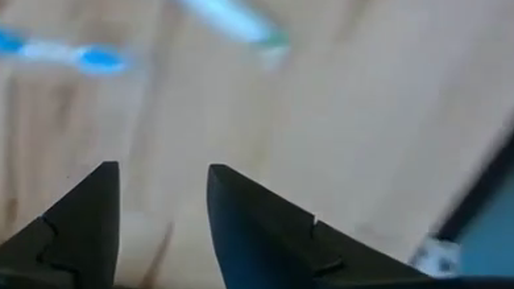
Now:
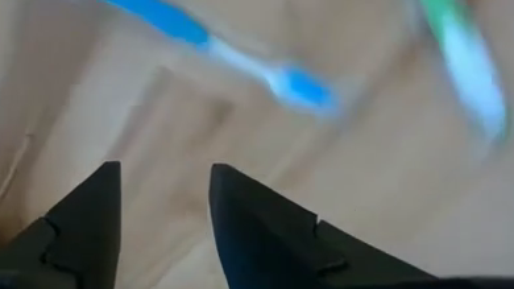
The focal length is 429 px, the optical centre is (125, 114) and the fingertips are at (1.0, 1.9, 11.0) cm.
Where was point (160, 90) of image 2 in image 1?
[16, 93]
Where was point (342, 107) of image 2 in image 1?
[144, 64]
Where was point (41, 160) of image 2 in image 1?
out of view
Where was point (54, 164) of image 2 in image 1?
out of view
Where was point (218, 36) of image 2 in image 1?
[30, 42]
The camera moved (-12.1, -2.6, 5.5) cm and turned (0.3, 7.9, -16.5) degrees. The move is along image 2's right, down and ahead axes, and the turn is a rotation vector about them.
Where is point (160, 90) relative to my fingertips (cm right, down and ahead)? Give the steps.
In image 1: (16, 93)
Lens distortion: small
Corrected for the turn = (16, 93) rotated by (-0.3, -7.9, 16.5) degrees = (-38, 54)
Parallax in x = -38 − 160 = -198 px
Pixels from centre = -38 − 125 = -163 px
Depth = (focal length × move right − pixels from centre × move ahead) ÷ parallax = (429 × (-12.1) − (-163) × 5.5) ÷ (-198) = (-5190.9 − (-896.5)) ÷ (-198) = -4294.4 ÷ (-198) = 21.7 cm
Right of the camera = (x − centre x) × depth ÷ focal length = (160 − 125) × 21.7 ÷ 429 = 1.8 cm
Down from the camera = (y − centre y) × depth ÷ focal length = (90 − 114) × 21.7 ÷ 429 = -1.2 cm
From the fingertips = (right, down, depth) − fingertips = (1.8, -1.2, 21.7) − (1.0, 1.9, 11.0) = (0.8, -3.1, 10.7) cm
Would the fingertips close on that exact spot? no
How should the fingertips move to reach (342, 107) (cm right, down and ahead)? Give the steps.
In image 1: (144, 64)
Lens distortion: small
Corrected for the turn = (144, 64) rotated by (-0.3, -7.9, 16.5) degrees = (99, 65)
Parallax in x = 99 − 342 = -243 px
Pixels from centre = 99 − 125 = -26 px
Depth = (focal length × move right − pixels from centre × move ahead) ÷ parallax = (429 × (-12.1) − (-26) × 5.5) ÷ (-243) = (-5190.9 − (-143)) ÷ (-243) = -5047.9 ÷ (-243) = 20.8 cm
Right of the camera = (x − centre x) × depth ÷ focal length = (342 − 125) × 20.8 ÷ 429 = 10.5 cm
Down from the camera = (y − centre y) × depth ÷ focal length = (107 − 114) × 20.8 ÷ 429 = -0.3 cm
From the fingertips = (right, down, depth) − fingertips = (10.5, -0.3, 20.8) − (1.0, 1.9, 11.0) = (9.5, -2.2, 9.8) cm
Would the fingertips close on that exact spot? no
